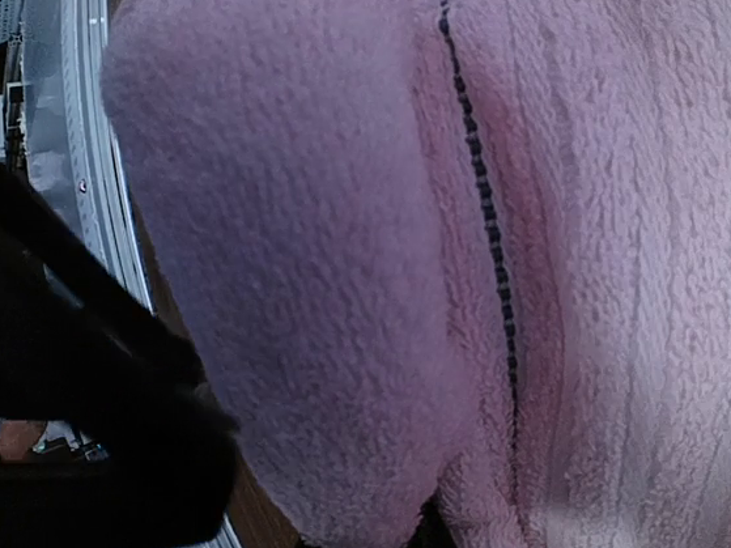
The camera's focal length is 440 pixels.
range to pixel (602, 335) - 6 cm.
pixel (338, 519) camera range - 7 cm.
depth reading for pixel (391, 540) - 7 cm.
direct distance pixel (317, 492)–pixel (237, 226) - 4 cm.
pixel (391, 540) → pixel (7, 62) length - 98 cm.
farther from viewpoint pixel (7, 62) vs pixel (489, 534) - Pixel (7, 62).
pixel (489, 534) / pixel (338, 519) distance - 3 cm.
